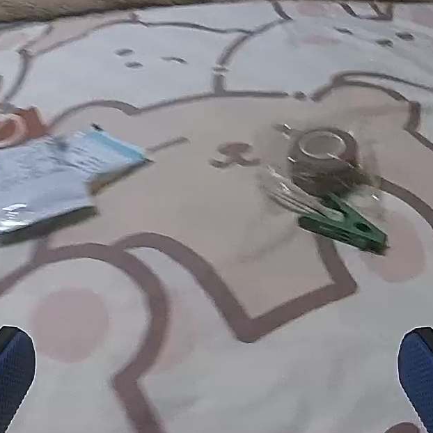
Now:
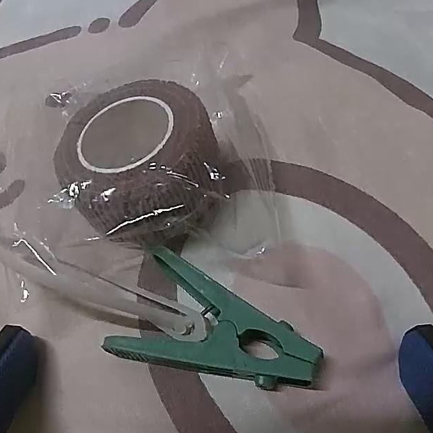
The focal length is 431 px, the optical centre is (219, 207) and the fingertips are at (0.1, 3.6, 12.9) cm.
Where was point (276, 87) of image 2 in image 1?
[388, 149]
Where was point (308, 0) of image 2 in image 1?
[415, 109]
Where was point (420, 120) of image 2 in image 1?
out of view
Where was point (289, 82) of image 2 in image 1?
[395, 148]
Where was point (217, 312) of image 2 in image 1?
[348, 216]
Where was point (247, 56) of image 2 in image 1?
[377, 131]
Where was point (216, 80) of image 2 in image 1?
[361, 138]
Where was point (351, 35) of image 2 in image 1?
out of view
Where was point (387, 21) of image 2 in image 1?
out of view
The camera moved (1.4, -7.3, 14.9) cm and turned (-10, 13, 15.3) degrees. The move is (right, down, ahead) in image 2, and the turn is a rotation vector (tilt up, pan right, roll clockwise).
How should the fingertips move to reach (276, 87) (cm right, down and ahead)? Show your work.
Match in image 1: (388, 149)
Lens distortion: too large to triangulate
Depth: about 15.6 cm
Right of the camera: about 2.2 cm
Down from the camera: about -4.5 cm
Offset = (right, down, depth) - fingertips = (2.2, -4.5, 15.6) - (0.1, 3.6, 12.9) = (2.1, -8.1, 2.7) cm
If I closed now, would that point be between the fingertips? no
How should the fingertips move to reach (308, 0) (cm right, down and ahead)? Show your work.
Match in image 1: (415, 109)
Lens distortion: too large to triangulate
Depth: about 20.0 cm
Right of the camera: about 4.6 cm
Down from the camera: about -10.7 cm
Offset = (right, down, depth) - fingertips = (4.6, -10.7, 20.0) - (0.1, 3.6, 12.9) = (4.5, -14.3, 7.1) cm
If I closed now, would that point be between the fingertips? no
